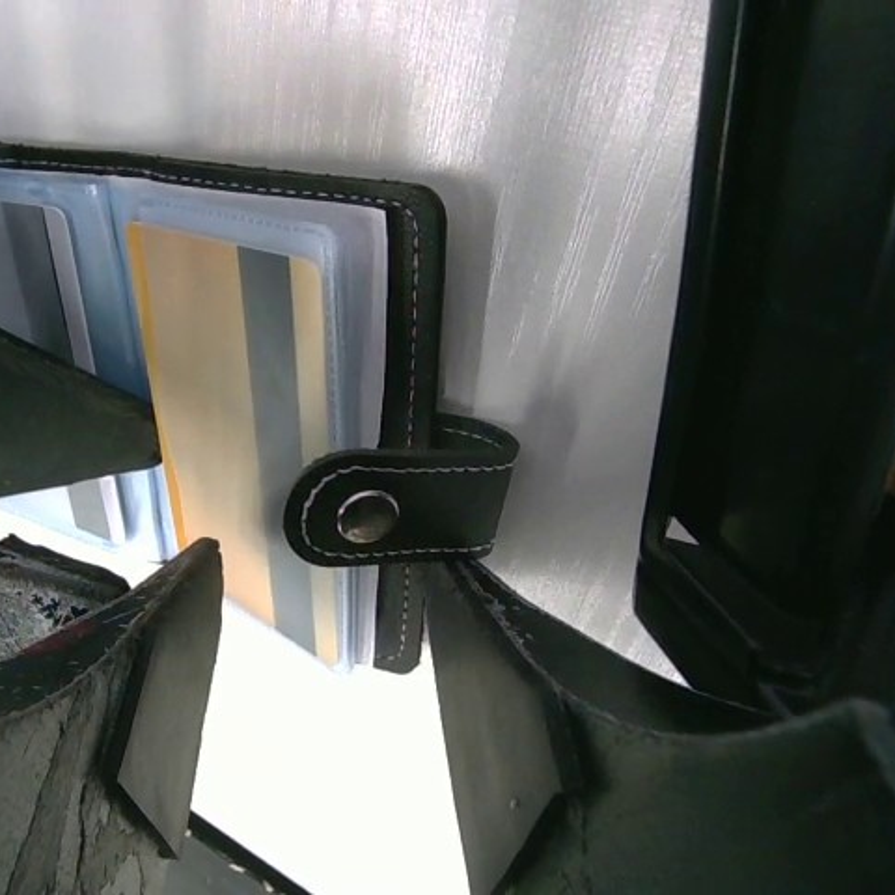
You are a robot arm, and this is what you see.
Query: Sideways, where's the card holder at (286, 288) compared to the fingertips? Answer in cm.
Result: left: 0.5
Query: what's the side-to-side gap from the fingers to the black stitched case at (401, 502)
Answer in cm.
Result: right: 1.3
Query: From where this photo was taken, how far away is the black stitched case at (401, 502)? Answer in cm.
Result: 11.2
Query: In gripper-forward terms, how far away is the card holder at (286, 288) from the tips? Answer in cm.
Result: 1.7
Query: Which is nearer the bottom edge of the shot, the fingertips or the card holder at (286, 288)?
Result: the fingertips
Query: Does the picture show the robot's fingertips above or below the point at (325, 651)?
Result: above
